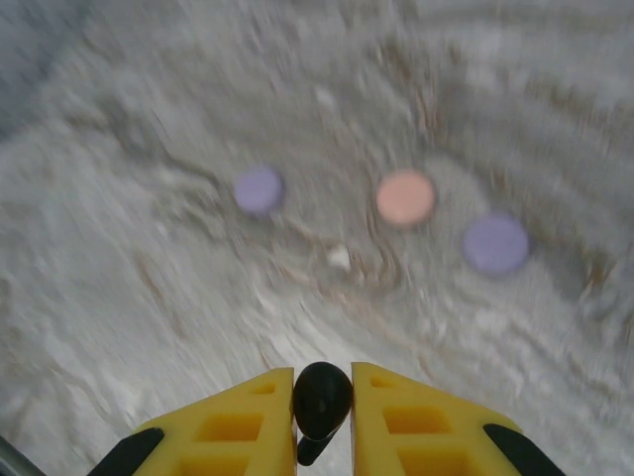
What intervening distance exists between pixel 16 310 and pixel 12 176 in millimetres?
197

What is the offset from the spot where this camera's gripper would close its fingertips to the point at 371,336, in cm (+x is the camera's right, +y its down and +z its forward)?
(4.3, 4.5, 22.5)

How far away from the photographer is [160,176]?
1.447 feet

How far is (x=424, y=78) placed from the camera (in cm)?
38.7

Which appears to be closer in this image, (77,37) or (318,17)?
(318,17)

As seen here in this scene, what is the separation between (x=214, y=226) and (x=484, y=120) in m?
0.281

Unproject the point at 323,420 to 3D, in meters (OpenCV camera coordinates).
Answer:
(0.001, 0.037, 0.078)

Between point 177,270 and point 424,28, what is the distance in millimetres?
362

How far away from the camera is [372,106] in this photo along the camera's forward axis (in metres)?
0.393

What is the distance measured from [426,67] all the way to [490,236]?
0.195 meters

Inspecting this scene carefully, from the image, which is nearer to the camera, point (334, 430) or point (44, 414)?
point (334, 430)

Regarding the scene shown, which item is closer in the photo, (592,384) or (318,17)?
(592,384)

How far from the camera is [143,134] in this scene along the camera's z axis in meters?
0.472

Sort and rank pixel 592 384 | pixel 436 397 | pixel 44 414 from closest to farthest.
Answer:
pixel 436 397, pixel 592 384, pixel 44 414

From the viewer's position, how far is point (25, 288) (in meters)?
0.443

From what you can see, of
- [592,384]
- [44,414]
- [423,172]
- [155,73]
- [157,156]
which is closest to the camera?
[592,384]

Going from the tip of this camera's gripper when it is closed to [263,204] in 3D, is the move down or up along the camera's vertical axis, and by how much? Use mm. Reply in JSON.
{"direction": "up", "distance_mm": 68}

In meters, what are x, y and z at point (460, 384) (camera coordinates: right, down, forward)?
(0.107, 0.110, 0.289)

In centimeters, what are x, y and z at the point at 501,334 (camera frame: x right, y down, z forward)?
(14.0, 7.3, 29.3)

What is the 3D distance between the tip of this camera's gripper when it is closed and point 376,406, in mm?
25

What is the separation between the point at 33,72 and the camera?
60.4cm

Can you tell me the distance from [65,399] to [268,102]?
0.371 m

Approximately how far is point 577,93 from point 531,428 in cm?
28.2

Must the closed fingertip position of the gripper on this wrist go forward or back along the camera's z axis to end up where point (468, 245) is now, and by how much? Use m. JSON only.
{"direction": "forward", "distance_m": 0.212}

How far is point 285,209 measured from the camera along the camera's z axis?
381 mm

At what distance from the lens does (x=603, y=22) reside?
0.354 metres

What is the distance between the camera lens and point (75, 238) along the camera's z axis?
446mm
